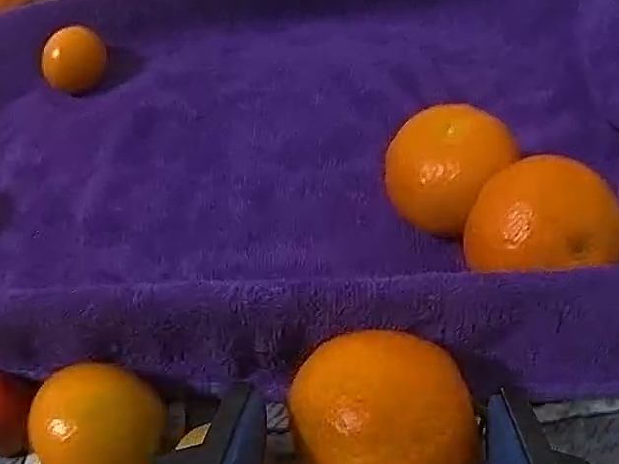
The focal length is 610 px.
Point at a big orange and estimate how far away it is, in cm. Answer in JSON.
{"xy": [384, 430], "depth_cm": 10.5}
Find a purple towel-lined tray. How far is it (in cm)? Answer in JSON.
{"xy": [265, 188], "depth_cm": 20.0}
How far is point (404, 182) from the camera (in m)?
0.17
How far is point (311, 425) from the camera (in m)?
0.11
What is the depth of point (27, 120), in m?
0.25
